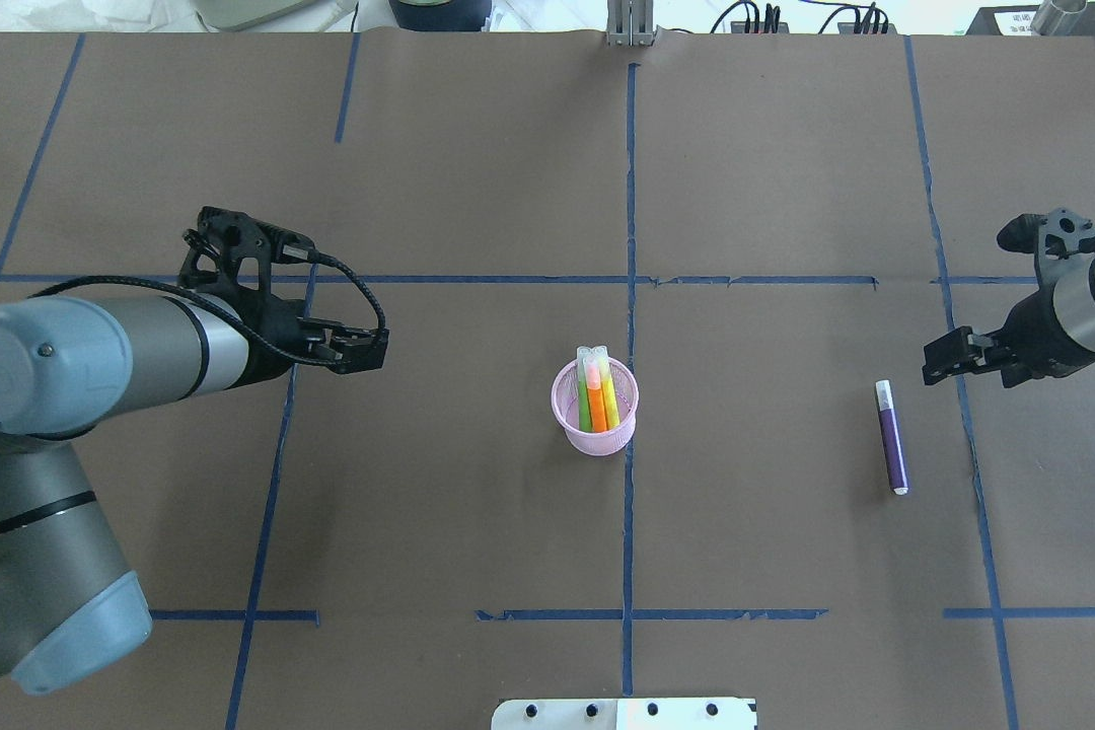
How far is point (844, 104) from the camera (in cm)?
99.8
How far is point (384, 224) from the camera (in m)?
0.924
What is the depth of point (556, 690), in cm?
73.3
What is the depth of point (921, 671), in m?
0.738
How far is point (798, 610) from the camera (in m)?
0.761
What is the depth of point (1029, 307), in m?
0.603
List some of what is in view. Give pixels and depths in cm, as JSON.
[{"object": "small metal cup", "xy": [1053, 17], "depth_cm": 107.3}, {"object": "orange black connector strip", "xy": [747, 26], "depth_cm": 113.3}, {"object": "aluminium frame post", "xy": [628, 22], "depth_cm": 99.2}]
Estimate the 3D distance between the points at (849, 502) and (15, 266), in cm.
106.6
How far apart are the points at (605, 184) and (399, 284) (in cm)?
29.7
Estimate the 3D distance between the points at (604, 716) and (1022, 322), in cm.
54.3
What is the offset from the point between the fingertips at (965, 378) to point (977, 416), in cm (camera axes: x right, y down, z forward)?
5.5, 4.6, 9.1
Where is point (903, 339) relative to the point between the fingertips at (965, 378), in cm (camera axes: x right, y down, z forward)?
-1.9, -4.6, 12.8
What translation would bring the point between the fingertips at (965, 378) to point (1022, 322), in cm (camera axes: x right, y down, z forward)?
-1.1, -5.1, -13.3
